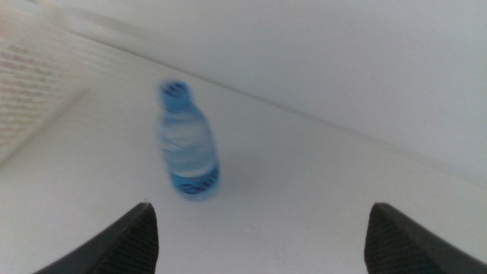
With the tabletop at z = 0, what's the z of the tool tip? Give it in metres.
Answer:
0.284m.
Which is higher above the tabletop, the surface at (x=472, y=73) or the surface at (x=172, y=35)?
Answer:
The surface at (x=472, y=73).
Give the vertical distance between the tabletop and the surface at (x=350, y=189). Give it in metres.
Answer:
0.000m.
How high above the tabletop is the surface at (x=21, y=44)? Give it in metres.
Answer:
0.134m.
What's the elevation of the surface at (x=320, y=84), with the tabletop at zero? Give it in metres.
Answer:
0.074m.
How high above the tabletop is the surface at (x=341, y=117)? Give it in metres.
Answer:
0.027m.
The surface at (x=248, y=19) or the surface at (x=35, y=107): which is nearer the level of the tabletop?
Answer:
The surface at (x=35, y=107).
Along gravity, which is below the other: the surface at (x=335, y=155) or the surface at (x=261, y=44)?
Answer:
The surface at (x=335, y=155).
